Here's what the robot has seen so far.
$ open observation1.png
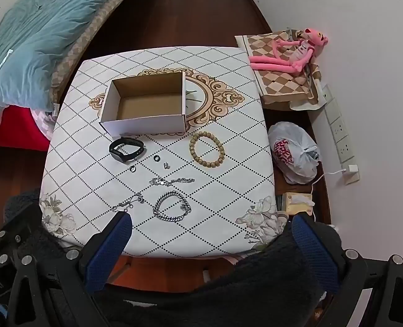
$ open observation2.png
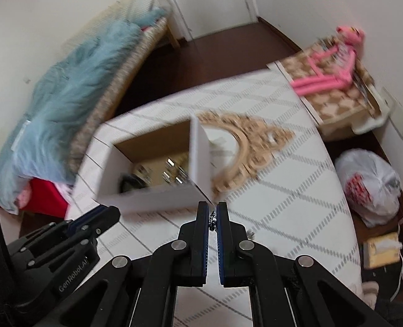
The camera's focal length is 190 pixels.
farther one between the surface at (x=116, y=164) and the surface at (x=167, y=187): the surface at (x=116, y=164)
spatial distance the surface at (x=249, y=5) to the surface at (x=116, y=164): 237cm
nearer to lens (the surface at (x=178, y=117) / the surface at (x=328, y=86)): the surface at (x=178, y=117)
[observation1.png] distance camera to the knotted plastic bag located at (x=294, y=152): 69cm
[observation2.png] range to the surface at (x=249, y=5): 163cm
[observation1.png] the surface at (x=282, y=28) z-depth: 96cm
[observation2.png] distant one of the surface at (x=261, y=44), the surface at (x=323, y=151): the surface at (x=261, y=44)
